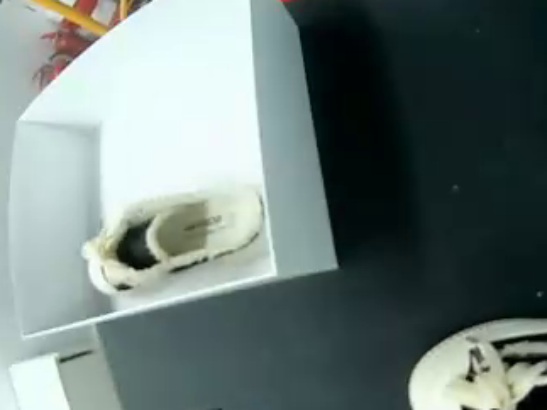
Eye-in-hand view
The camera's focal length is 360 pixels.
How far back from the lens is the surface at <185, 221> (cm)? I'd estimate 37.9 cm.
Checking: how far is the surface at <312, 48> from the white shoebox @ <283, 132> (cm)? Somewhere around 17.2 cm.
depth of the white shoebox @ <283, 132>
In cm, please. Estimated at 27.4 cm.
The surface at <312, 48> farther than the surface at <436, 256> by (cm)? by 8.6 cm
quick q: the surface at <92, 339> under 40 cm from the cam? no
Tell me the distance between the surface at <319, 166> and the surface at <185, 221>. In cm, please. My estimate is 15.0 cm.
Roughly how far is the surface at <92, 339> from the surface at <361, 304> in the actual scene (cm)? Around 89.0 cm, point to point.
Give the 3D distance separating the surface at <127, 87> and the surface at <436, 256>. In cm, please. It's about 44.0 cm.
